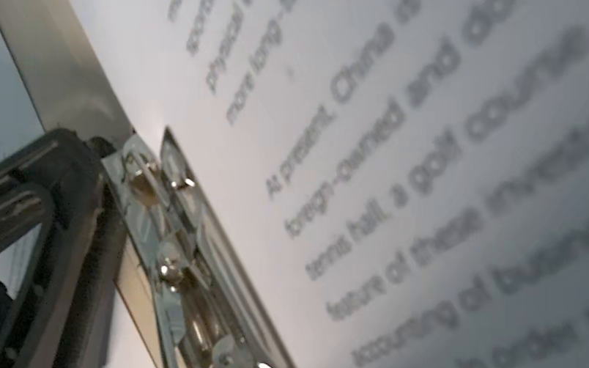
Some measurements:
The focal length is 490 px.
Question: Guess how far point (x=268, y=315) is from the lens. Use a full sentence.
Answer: Seen from the camera, point (x=268, y=315) lies at a depth of 3.3 inches.

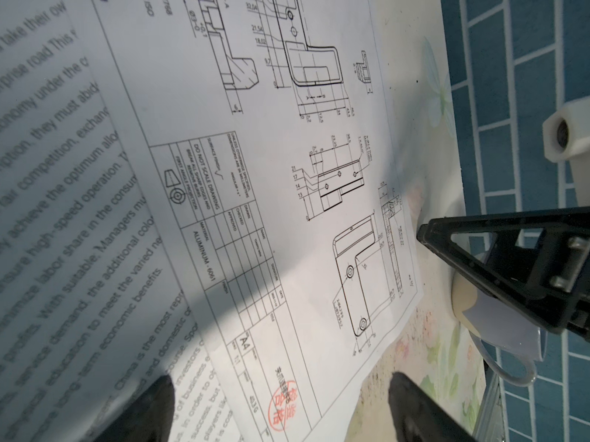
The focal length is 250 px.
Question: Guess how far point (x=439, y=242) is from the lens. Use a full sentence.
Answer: Seen from the camera, point (x=439, y=242) lies at a depth of 8.2 inches.

